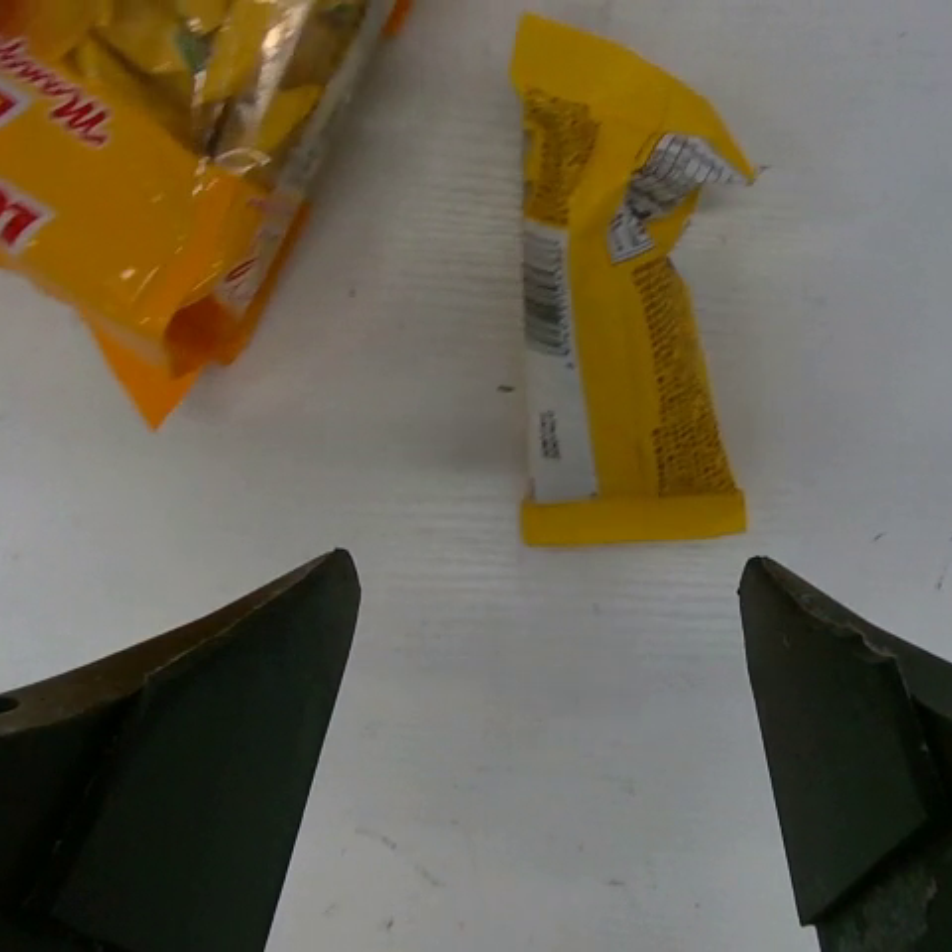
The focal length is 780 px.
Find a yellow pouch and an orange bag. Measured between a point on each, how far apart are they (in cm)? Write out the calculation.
Yellow pouch: pixel (629, 465), depth ≈ 20.8 cm
Orange bag: pixel (135, 143), depth ≈ 15.5 cm
Gap across the image ≈ 12.1 cm
Depth gap = 20.8 - 15.5 = 5.3 cm
Distance = √(gap across the image² + depth gap²) = √(12.1² + 5.3²) = 13.2 cm
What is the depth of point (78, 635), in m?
0.25
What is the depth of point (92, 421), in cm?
23.2
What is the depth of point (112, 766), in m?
0.07
